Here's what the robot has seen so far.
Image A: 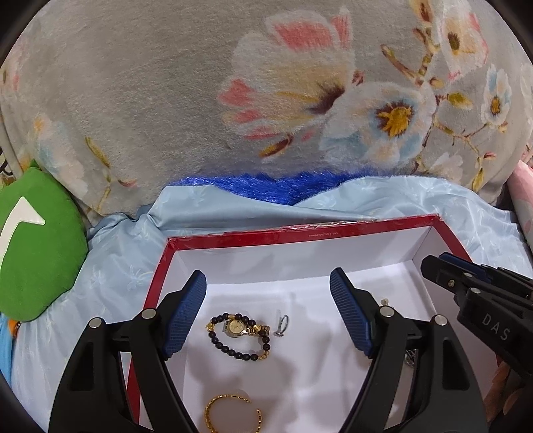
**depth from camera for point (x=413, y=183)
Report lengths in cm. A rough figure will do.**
The camera is 31 centimetres from point (x=413, y=183).

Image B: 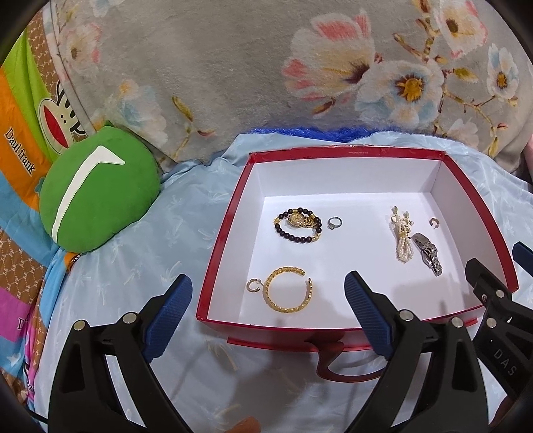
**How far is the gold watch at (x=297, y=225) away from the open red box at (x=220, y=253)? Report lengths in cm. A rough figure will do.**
I get 14 centimetres.

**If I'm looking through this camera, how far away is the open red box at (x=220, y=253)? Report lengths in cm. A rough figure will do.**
Roughly 19 centimetres from the viewpoint.

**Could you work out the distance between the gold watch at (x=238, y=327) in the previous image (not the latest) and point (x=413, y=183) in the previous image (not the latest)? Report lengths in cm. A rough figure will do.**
37 centimetres

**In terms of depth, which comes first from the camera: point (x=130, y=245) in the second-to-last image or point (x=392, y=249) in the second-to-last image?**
Point (x=392, y=249) in the second-to-last image, it seems.

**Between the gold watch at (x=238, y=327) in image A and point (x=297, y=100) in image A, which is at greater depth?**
Point (x=297, y=100) in image A.

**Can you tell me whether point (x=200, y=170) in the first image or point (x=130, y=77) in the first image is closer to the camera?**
It looks like point (x=130, y=77) in the first image is nearer.

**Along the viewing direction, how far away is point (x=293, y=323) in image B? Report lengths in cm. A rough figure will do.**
Depth: 20 centimetres.

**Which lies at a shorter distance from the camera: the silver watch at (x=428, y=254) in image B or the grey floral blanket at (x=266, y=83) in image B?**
The silver watch, by the look of it.

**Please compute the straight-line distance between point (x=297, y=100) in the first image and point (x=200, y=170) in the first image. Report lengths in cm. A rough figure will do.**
That's roughly 18 centimetres.

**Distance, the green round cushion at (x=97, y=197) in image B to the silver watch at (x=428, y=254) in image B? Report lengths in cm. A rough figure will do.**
I get 61 centimetres.

